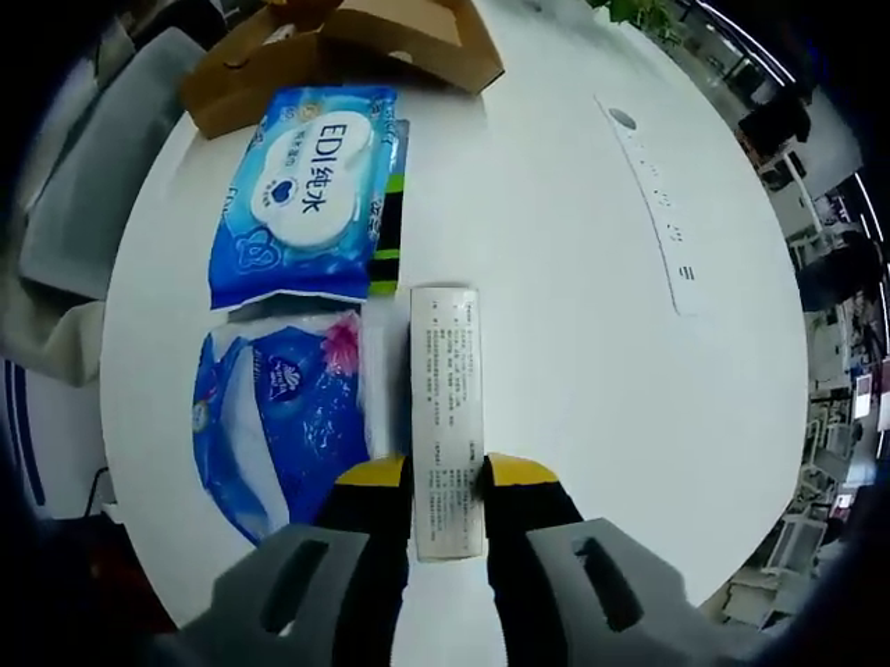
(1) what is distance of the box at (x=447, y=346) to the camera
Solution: 11.7 cm
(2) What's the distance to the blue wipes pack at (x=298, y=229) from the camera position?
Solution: 14.3 cm
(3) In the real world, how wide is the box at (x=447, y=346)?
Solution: 2.7 cm
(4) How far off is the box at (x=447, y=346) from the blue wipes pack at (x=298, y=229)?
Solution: 10.7 cm
